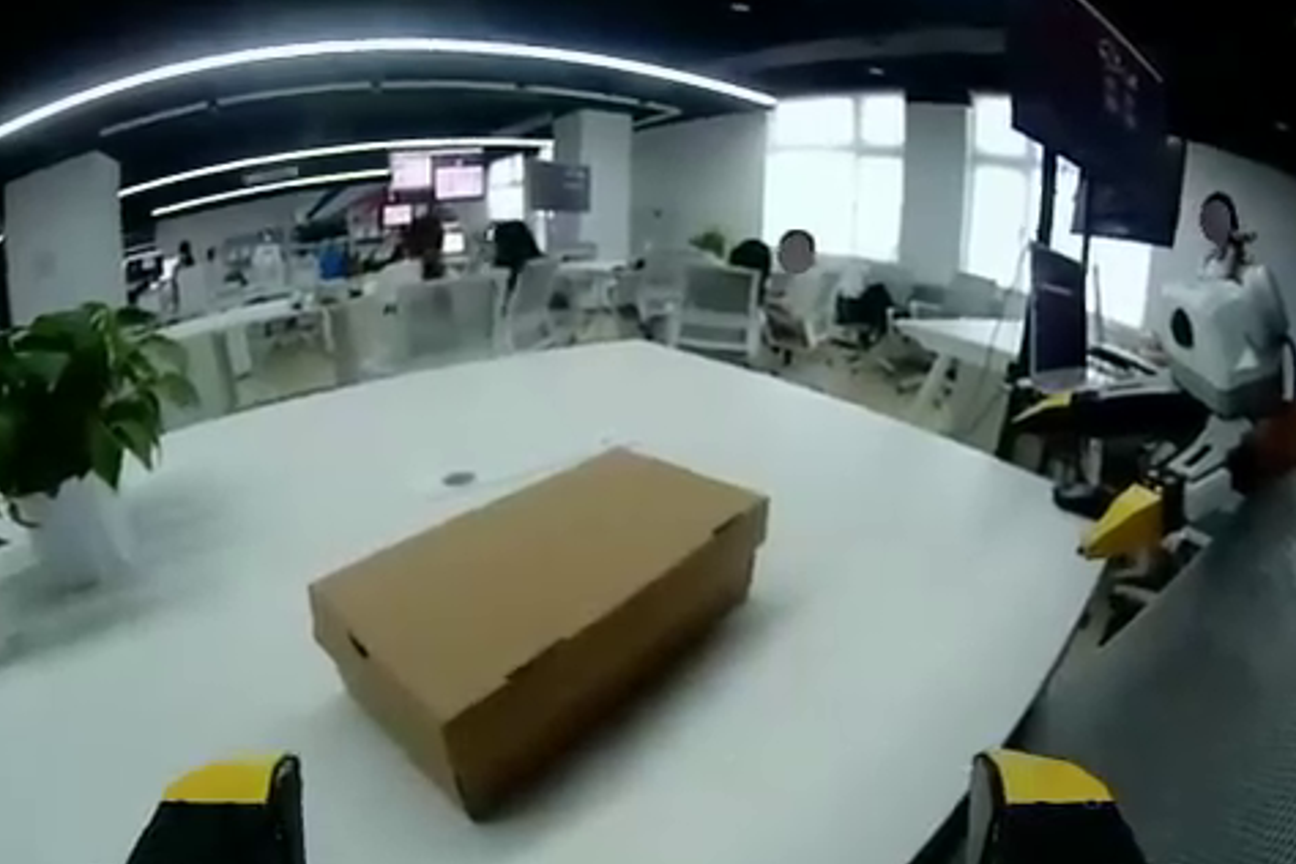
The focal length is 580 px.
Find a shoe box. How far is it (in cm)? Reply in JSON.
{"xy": [542, 613], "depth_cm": 31.0}
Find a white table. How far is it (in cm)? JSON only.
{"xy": [879, 564], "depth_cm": 51.7}
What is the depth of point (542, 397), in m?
0.962
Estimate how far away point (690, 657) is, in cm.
40.8
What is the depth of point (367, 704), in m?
0.326
